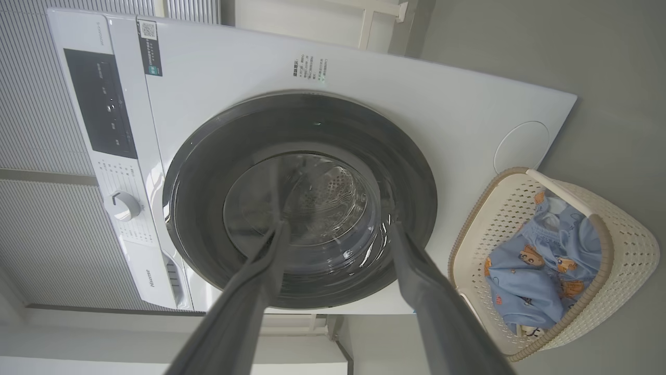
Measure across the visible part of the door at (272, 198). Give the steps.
Actual size ≈ 43.4 cm
Edges: (167, 193), (436, 208)
Size in the image = sqrt((436 - 167)^2 + (208 - 193)^2) = 269 px
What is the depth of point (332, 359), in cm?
143.9
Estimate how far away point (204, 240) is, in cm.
45.9
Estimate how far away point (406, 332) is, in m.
0.927
